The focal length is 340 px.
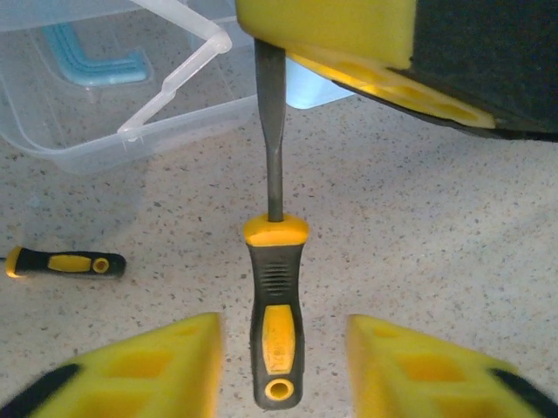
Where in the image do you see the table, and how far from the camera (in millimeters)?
(453, 226), 278 millimeters

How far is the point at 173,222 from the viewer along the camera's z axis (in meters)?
0.22

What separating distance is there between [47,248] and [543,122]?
23.7cm

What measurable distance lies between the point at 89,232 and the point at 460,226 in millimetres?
278

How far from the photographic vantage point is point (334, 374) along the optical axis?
0.22m

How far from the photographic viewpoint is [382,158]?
28.1cm

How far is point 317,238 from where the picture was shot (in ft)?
0.81

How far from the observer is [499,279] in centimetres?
27.4

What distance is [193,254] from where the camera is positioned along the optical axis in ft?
0.73

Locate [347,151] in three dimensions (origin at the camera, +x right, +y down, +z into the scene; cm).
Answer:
(5.5, -4.6, 27.5)

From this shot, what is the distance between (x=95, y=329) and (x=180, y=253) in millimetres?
64

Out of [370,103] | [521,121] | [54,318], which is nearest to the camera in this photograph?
[521,121]

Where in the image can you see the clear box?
[131, 144]

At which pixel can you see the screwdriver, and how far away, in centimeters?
(277, 331), 8.7 centimeters

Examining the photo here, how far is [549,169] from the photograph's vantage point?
0.33m

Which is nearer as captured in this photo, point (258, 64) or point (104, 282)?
point (258, 64)

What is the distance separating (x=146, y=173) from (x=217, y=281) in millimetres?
87

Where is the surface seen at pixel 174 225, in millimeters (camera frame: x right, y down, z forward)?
(-69, 11, 224)

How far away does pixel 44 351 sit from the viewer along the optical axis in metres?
0.19

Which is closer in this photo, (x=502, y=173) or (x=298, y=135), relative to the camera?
(x=298, y=135)
